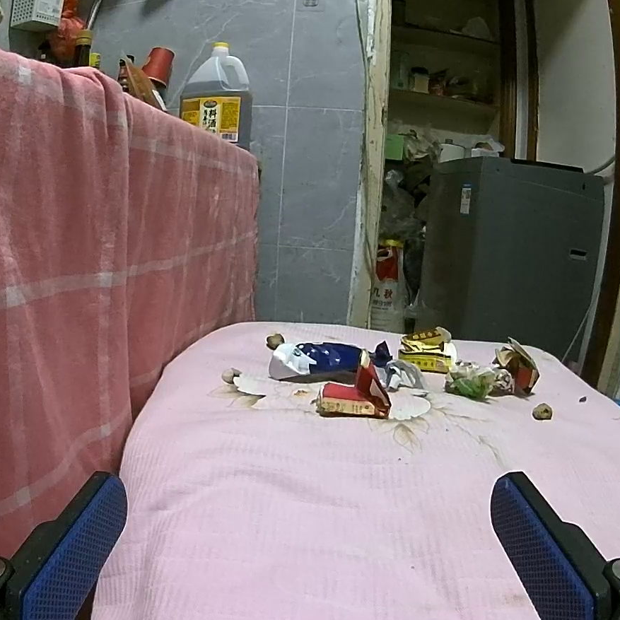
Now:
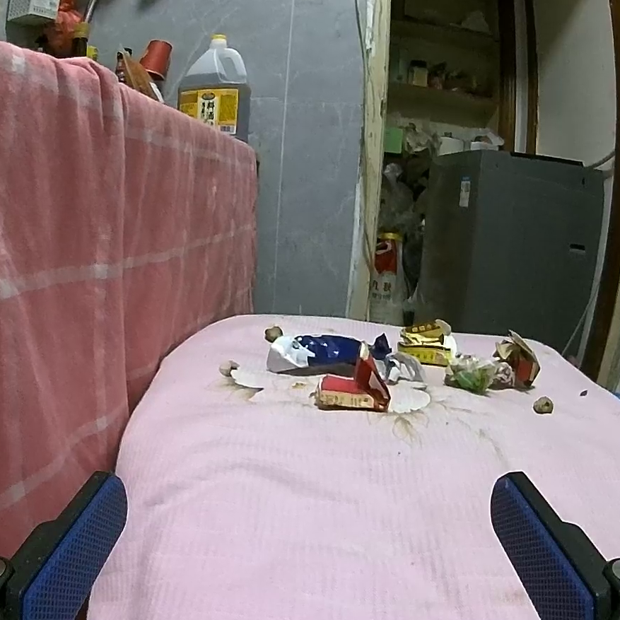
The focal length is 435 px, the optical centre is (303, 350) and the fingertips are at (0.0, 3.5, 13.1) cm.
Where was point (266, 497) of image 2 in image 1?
[268, 501]
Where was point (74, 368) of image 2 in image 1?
[79, 374]
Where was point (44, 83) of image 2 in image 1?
[50, 93]
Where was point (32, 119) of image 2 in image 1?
[38, 128]
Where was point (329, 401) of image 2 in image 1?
[330, 408]
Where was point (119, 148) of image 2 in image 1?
[123, 157]
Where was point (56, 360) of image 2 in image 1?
[60, 366]
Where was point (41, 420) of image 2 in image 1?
[45, 423]
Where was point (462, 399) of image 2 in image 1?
[462, 406]
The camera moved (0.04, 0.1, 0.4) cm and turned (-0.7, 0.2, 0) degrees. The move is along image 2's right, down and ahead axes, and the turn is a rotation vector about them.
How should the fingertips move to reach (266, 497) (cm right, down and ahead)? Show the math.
Same point in image 1: (268, 501)
Lens distortion: small
Without the rotation = (268, 501) rotated by (0.7, -0.2, 0) degrees = (267, 495)
Shift in y = 495 − 497 = -2 px, too small to triangulate
Estimated depth ≈ 23.8 cm
Right of the camera ≈ -2.1 cm
Down from the camera ≈ 8.4 cm
Offset = (right, down, depth) − fingertips = (-2.1, 8.4, 23.8) − (0.0, 3.5, 13.1) = (-2.1, 4.9, 10.7) cm
Between the fingers? no
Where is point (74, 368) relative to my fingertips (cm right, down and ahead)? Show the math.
Same point in image 1: (79, 374)
Lens distortion: too large to triangulate
Estimated depth ≈ 24.7 cm
Right of the camera ≈ -14.5 cm
Down from the camera ≈ 1.1 cm
Offset = (right, down, depth) − fingertips = (-14.5, 1.1, 24.7) − (0.0, 3.5, 13.1) = (-14.5, -2.4, 11.6) cm
Between the fingers? no
